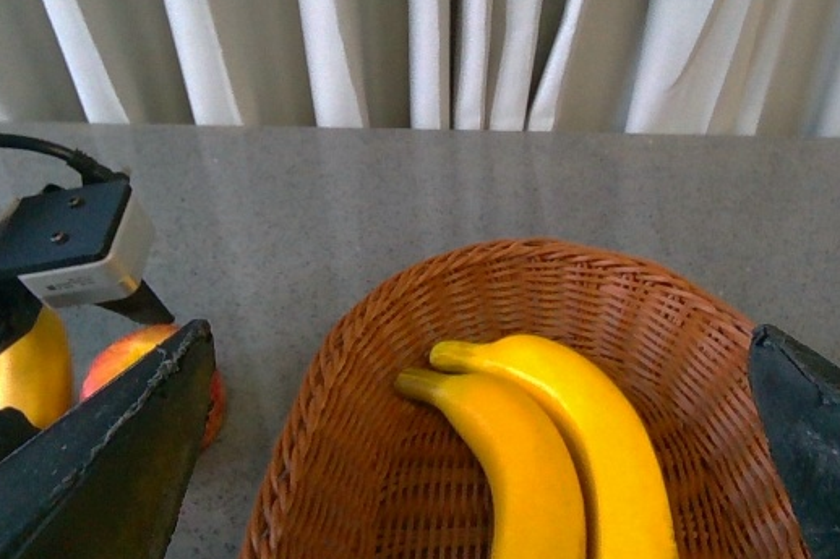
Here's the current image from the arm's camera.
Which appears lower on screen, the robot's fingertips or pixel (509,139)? The robot's fingertips.
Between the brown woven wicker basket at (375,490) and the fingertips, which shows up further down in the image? The brown woven wicker basket at (375,490).
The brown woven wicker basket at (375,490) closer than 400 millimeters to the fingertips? Yes.
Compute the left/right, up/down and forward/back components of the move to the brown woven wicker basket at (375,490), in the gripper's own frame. 34 millimeters to the left, then 207 millimeters down, then 121 millimeters forward.
